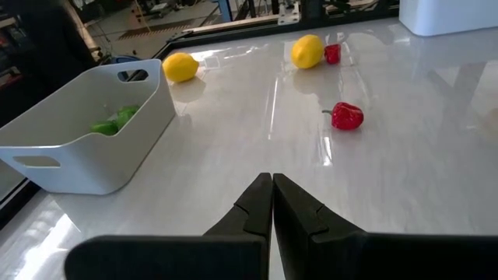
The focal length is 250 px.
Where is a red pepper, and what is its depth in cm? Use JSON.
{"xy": [346, 113], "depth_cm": 28.0}
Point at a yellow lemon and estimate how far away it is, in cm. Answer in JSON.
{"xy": [306, 54], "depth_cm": 40.0}
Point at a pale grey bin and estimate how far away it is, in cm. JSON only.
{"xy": [76, 162], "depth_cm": 24.4}
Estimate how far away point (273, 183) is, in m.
0.092
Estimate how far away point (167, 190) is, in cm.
27.0
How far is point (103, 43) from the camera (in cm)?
385.4
